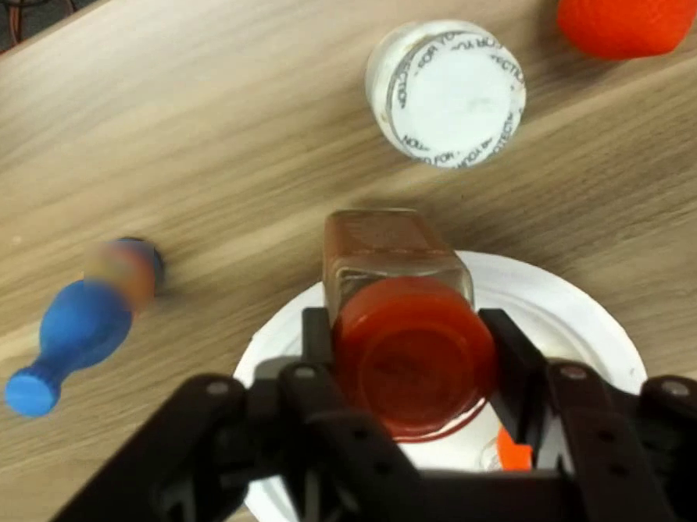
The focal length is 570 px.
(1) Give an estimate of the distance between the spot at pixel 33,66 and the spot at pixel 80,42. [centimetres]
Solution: 2.5 centimeters
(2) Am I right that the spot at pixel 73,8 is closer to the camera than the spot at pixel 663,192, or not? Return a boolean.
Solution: false
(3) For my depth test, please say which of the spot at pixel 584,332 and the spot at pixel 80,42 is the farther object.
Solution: the spot at pixel 584,332
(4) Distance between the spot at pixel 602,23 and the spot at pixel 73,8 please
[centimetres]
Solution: 129.7 centimeters
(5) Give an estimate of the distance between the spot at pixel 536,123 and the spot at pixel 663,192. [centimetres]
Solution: 6.9 centimeters
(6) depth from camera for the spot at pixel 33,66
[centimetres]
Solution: 24.2 centimeters
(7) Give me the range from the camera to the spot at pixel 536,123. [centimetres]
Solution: 26.0 centimeters
